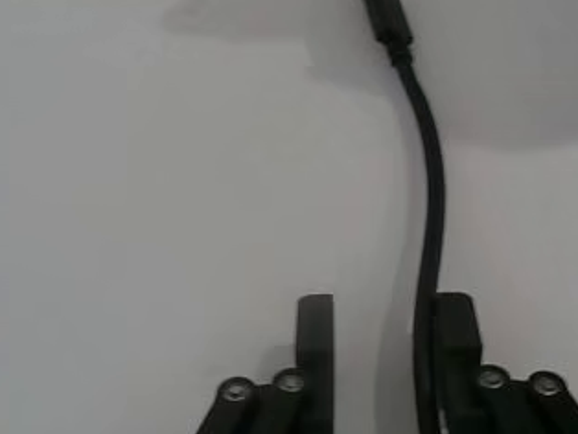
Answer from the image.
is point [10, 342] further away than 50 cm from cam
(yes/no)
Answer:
no
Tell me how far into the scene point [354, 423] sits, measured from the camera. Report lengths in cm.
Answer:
17 cm
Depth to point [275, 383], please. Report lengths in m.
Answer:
0.15 m
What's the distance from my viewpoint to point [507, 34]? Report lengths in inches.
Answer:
9 in
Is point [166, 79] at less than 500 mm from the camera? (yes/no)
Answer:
yes
